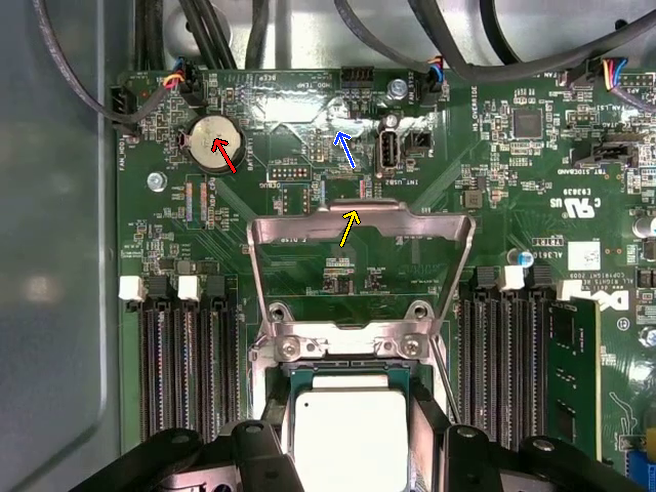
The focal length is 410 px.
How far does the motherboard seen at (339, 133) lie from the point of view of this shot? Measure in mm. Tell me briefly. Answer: Maybe 159 millimeters.
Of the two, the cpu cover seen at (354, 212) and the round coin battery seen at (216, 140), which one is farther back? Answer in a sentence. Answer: The round coin battery is further away.
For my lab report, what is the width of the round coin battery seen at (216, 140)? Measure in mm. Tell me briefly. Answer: Approximately 23 millimeters.
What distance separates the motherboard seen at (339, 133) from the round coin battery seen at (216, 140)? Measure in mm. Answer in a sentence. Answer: I'd say 47 millimeters.
